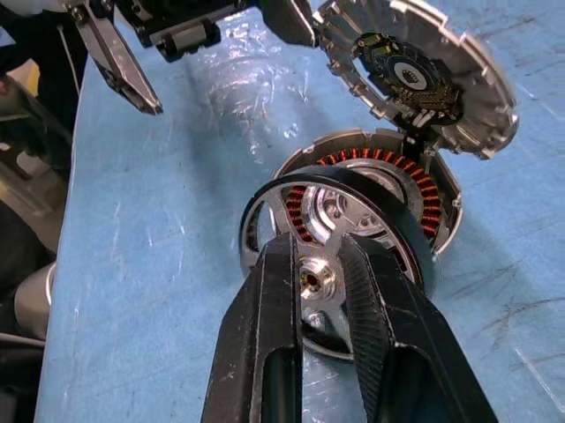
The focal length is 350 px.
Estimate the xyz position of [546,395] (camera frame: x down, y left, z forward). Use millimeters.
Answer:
(71, -105, 137)

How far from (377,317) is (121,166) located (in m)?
0.250

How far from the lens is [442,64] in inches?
4.46

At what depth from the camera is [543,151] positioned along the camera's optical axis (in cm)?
20.4

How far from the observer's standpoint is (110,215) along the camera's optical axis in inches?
9.39

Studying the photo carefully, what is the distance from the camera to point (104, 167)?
0.889 ft

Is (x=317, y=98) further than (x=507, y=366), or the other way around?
(x=317, y=98)

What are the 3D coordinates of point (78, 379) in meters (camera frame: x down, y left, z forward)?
(0.085, 0.103, 0.177)

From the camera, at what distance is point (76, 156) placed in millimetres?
289

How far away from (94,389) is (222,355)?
0.151 metres

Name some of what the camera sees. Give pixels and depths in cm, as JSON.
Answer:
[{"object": "rotor", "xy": [323, 262], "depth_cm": 11.6}]

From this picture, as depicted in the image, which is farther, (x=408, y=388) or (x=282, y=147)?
(x=282, y=147)

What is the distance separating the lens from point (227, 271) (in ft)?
0.639

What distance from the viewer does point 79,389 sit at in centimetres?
17.4

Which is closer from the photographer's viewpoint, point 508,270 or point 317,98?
point 508,270

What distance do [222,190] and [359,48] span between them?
0.126 meters

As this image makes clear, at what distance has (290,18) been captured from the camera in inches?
6.05

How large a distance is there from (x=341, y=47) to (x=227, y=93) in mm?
170
